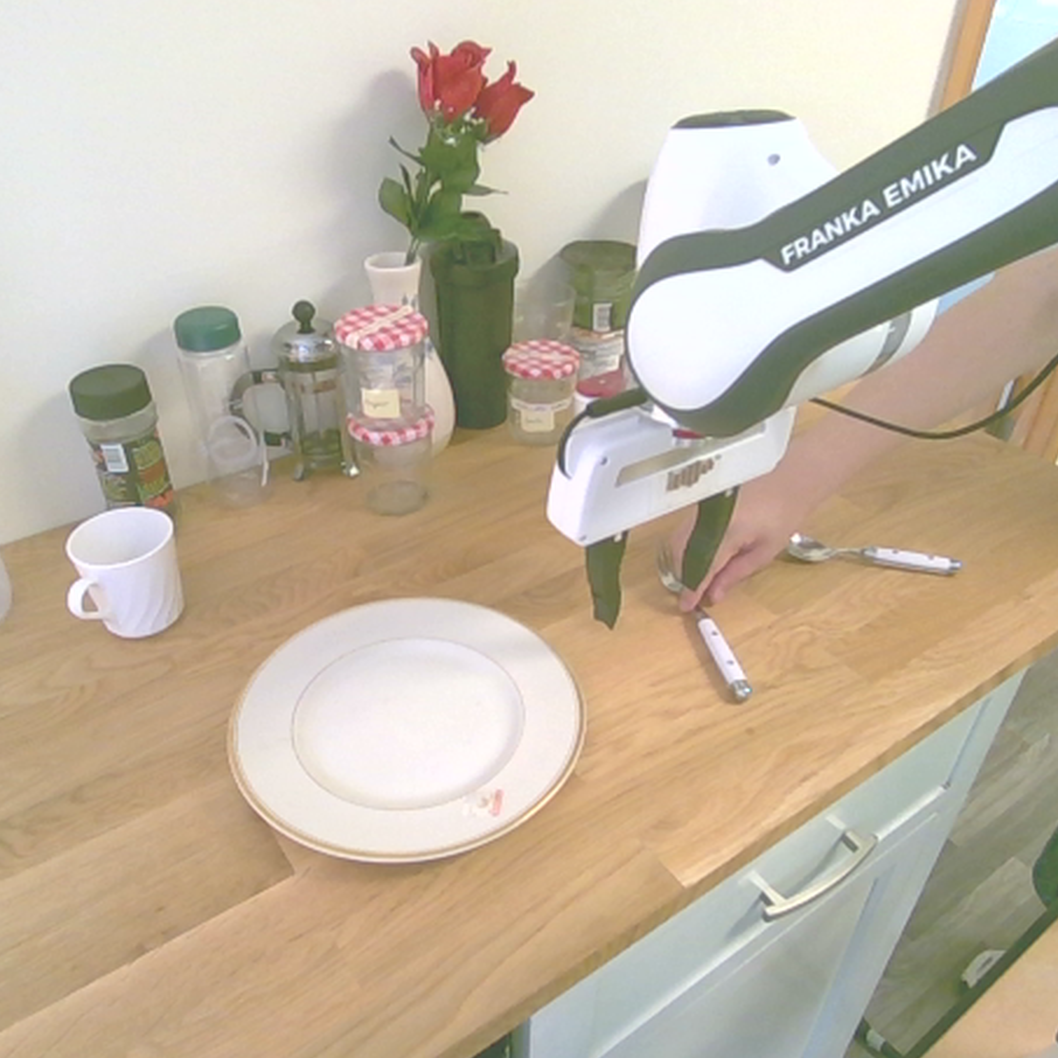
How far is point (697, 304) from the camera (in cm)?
41.8
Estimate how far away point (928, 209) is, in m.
0.34
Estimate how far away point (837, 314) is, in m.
0.38
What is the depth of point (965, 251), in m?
0.34
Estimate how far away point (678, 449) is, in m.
0.61
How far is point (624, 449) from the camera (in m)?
0.57
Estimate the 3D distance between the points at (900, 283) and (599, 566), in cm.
32.7
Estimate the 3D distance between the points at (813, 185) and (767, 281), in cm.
11.9
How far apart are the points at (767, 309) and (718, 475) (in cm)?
25.4
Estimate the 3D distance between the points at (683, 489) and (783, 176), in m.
0.21
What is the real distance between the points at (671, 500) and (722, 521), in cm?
8.1
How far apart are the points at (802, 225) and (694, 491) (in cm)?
27.7
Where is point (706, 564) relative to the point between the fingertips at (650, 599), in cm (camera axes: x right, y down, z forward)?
4.3, -2.7, -0.2
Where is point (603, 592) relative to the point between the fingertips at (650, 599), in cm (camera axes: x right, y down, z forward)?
-4.2, -0.7, -4.2
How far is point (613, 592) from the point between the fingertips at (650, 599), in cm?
6.4
